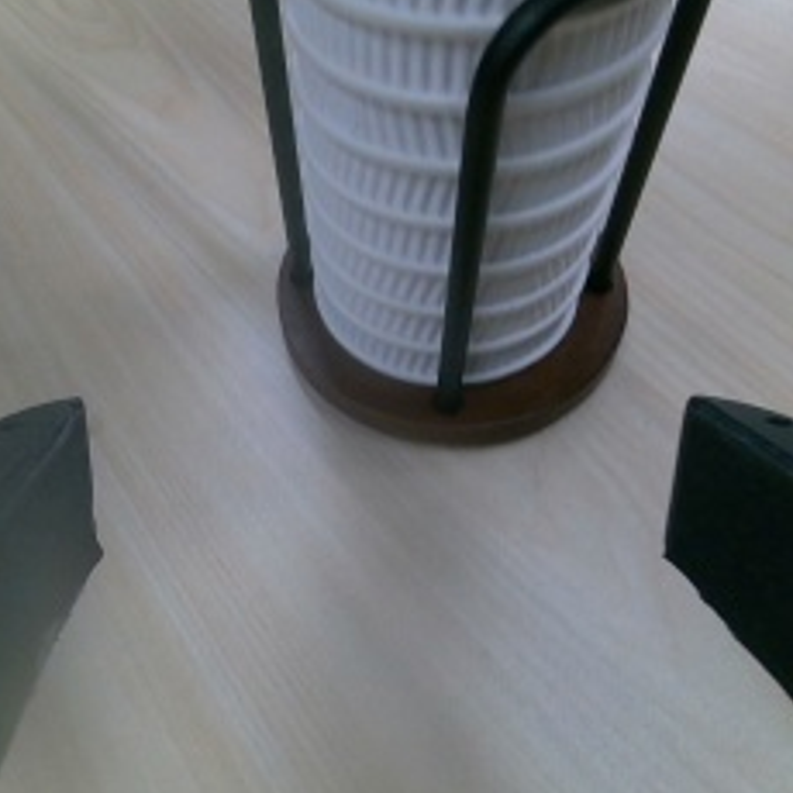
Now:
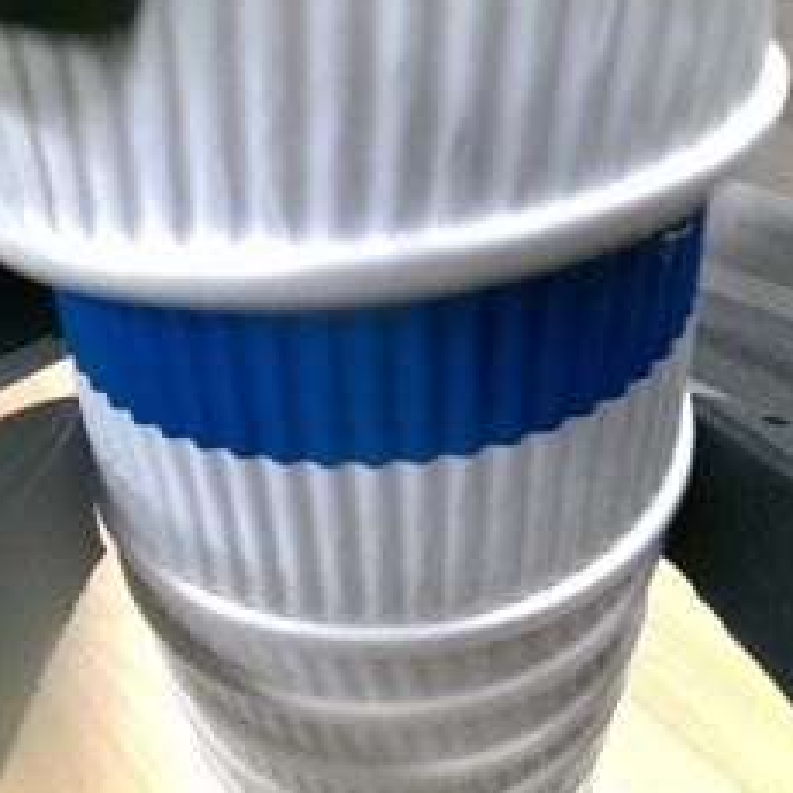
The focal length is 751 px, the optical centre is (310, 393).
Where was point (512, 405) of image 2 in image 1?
moved
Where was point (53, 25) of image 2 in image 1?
moved
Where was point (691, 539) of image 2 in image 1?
on the gripper
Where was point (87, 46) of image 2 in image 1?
out of view
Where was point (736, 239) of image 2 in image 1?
out of view
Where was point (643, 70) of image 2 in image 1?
out of view
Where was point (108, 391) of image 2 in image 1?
out of view
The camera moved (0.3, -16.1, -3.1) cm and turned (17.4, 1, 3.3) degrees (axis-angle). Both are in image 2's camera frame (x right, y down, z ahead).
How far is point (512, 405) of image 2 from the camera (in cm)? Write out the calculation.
Match in image 1: it moved, so can't triangulate
Depth ≈ 5.3 cm
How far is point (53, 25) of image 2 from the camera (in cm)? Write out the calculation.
Match in image 1: it moved, so can't triangulate
Depth ≈ 4.1 cm
